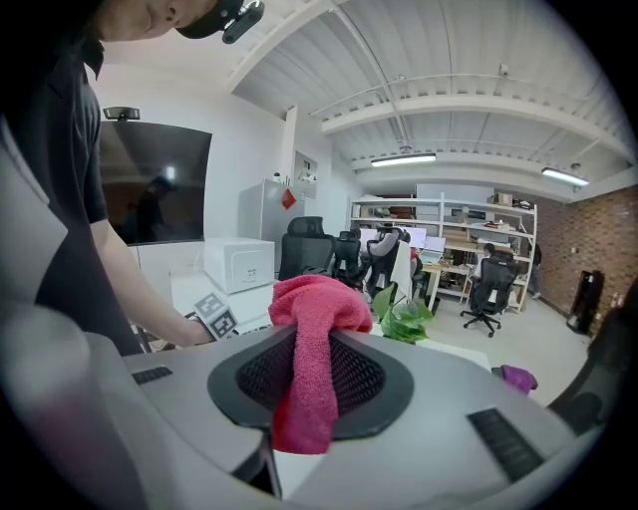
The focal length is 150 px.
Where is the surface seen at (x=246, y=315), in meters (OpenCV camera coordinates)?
(-0.268, 0.245, 0.539)

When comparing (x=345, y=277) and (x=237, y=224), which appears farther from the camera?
(x=345, y=277)

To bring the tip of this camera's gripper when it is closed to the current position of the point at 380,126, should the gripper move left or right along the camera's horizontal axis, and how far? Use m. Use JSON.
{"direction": "right", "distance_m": 1.076}

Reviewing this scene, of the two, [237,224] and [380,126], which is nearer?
[237,224]

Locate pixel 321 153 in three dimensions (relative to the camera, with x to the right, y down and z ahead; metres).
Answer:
(0.106, -1.566, 2.119)

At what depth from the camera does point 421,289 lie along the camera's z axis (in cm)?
250.5

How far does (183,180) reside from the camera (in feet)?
2.142

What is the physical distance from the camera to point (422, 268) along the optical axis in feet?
5.526

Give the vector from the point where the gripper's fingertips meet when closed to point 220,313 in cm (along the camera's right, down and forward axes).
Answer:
(-19.0, 7.3, 16.7)

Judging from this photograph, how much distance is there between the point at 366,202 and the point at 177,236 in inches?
131.29

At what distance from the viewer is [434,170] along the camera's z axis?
8.410 feet

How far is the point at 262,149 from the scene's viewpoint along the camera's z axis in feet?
5.328

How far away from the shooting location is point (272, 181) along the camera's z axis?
1212 mm

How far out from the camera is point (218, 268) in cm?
68.9

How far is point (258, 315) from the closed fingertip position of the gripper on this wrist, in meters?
0.530

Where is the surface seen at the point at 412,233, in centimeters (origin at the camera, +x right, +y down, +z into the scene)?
(169.2, -33.9, 233.6)

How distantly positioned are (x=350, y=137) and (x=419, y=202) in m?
1.838

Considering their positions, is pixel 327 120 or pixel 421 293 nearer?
pixel 327 120

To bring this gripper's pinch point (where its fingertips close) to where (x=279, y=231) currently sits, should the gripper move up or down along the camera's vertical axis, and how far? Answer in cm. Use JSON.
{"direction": "up", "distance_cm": 25.4}

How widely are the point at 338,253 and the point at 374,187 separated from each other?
108.45 inches

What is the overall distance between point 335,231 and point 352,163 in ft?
6.011

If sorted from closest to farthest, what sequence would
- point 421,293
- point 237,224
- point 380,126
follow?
1. point 237,224
2. point 380,126
3. point 421,293

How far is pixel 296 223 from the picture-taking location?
1275 mm

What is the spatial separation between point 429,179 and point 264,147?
3.490m

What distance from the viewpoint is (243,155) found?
1464 millimetres

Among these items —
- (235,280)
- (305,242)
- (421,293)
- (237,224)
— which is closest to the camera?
(235,280)

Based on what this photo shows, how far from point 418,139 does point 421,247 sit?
197.0cm
